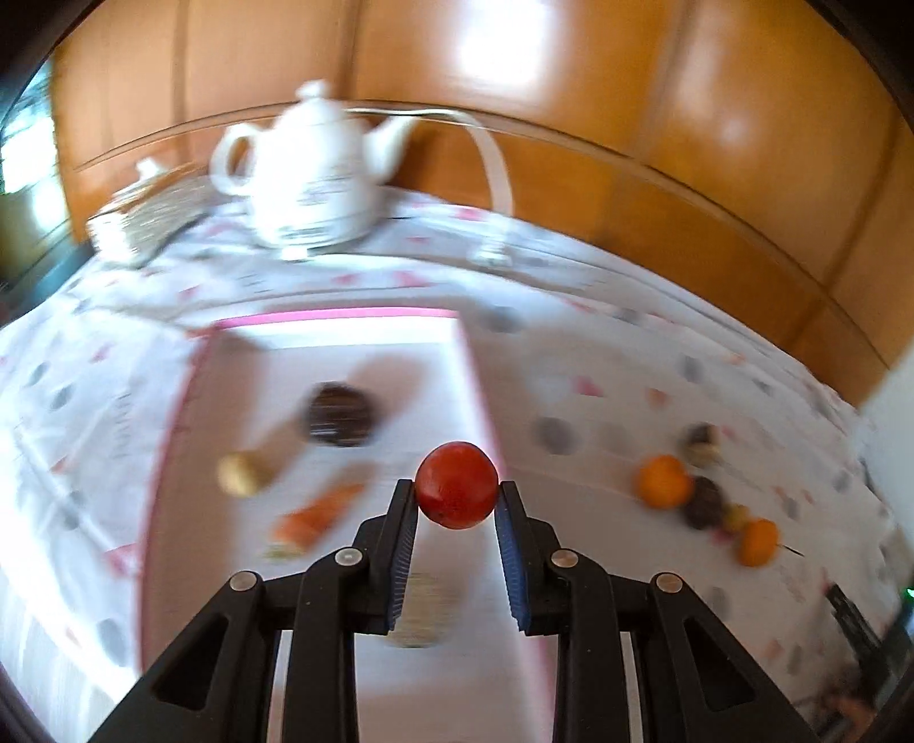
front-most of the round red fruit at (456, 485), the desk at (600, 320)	the round red fruit
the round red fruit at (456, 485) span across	28 millimetres
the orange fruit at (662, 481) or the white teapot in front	the orange fruit
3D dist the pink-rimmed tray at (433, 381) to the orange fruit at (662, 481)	169 millimetres
